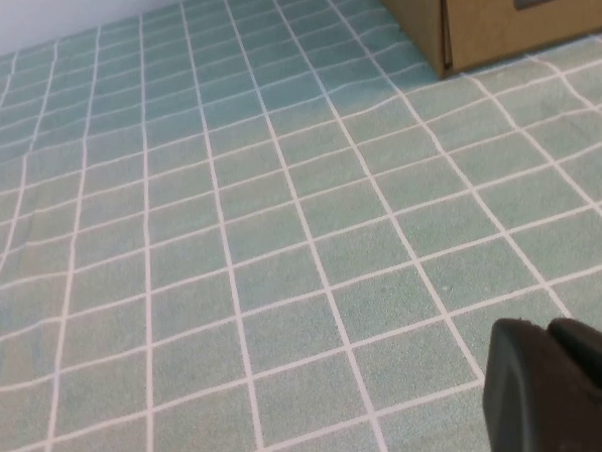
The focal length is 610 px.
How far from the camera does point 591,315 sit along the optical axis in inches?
10.78

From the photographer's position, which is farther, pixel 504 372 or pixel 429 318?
pixel 429 318

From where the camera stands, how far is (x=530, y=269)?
301mm

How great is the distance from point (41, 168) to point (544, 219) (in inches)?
15.39

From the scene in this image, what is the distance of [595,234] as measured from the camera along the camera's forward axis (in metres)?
0.308

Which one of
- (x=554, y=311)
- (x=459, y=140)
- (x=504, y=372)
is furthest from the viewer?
(x=459, y=140)

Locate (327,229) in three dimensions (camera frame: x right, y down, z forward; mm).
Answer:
(16, 2, 362)

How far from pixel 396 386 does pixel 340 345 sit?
0.121ft

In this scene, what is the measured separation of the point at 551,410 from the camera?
83mm

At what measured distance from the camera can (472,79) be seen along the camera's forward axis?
44.4 cm

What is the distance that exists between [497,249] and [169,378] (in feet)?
0.589

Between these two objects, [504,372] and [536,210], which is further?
[536,210]

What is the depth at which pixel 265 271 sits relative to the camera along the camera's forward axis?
1.143 ft

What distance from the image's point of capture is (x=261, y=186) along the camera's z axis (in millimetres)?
413

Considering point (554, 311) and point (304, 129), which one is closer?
point (554, 311)

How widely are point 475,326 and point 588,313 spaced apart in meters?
0.049

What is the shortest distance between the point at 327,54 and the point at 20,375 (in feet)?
1.147

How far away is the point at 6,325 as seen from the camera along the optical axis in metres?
0.371

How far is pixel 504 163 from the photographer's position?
36.6 centimetres

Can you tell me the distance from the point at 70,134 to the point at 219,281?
0.272 metres

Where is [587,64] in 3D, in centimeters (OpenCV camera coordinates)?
(19.6, -11.1, 42.2)

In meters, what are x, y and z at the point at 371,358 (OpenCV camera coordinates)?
(0.033, 0.062, 0.286)

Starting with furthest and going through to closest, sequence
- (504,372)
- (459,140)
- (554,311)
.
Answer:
(459,140) > (554,311) > (504,372)
